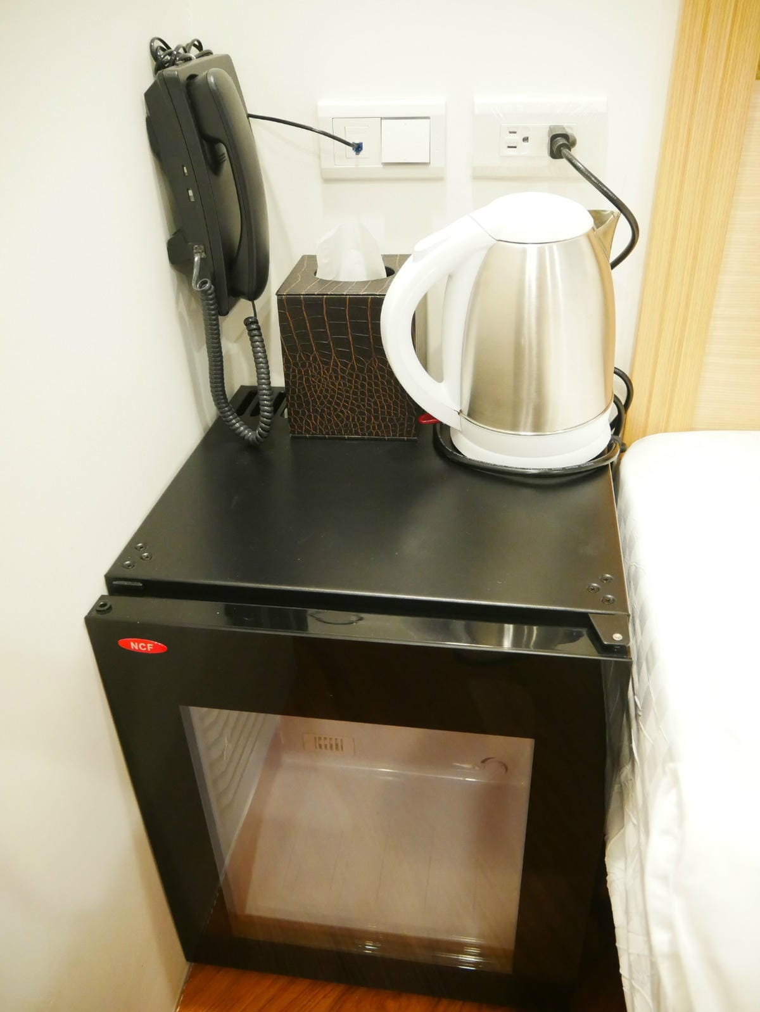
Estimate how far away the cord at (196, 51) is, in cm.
72.9
